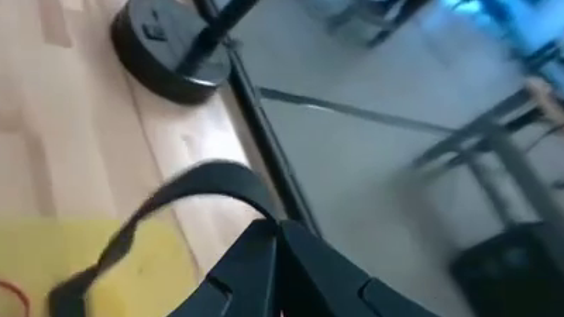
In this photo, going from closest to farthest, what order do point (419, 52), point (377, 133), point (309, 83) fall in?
point (309, 83) < point (377, 133) < point (419, 52)

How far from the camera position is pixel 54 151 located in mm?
317

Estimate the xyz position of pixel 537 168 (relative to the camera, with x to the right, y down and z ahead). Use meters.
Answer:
(1.553, 0.062, 2.937)

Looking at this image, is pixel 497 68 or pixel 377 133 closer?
pixel 377 133

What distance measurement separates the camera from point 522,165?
2.912 m

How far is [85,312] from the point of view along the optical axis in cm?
26.9

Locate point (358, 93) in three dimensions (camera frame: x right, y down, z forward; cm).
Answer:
(50.1, -42.9, 311.6)

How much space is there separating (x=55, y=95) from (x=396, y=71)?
3.725 metres

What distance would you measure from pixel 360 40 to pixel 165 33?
3439 mm

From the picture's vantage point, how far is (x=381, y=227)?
92.94 inches

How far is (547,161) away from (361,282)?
11.500ft

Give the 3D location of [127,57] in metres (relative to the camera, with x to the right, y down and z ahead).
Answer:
(-0.143, -0.094, 0.415)

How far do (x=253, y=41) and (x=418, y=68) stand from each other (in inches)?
81.92

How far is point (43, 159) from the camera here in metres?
0.307

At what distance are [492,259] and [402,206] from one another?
51.7cm

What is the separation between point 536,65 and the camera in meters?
3.806

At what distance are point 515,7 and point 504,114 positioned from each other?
4.176ft

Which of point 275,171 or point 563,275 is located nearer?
point 275,171

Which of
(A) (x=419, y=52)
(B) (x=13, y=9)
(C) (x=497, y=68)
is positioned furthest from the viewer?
(A) (x=419, y=52)

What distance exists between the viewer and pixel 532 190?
2792 mm

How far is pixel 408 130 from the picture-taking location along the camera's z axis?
130.15 inches

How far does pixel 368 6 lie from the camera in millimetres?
3511

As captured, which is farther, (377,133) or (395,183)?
(377,133)
